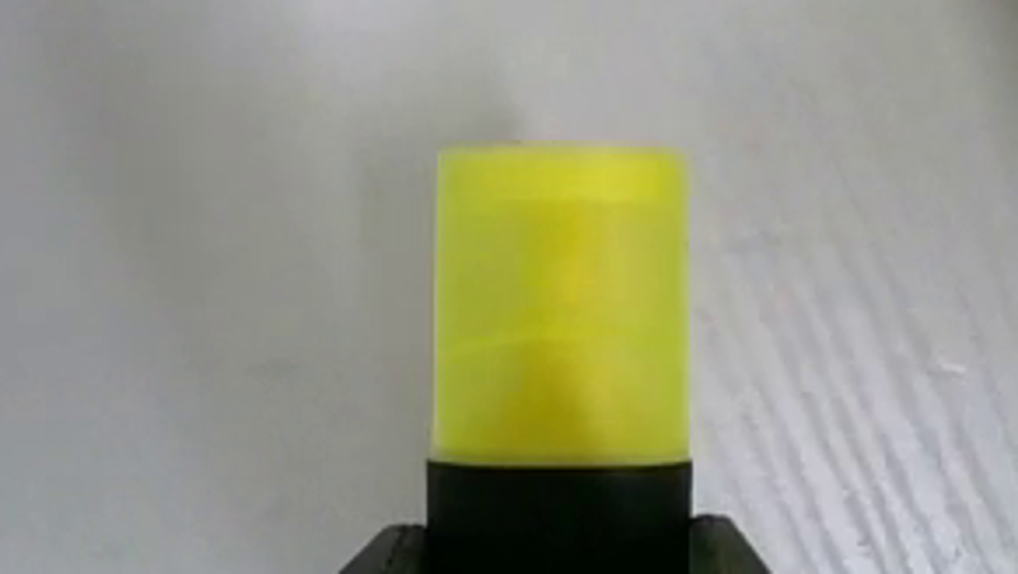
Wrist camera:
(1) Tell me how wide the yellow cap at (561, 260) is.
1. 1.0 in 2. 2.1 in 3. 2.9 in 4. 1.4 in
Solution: 1. 1.0 in
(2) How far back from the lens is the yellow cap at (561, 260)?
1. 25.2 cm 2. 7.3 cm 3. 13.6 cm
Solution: 3. 13.6 cm
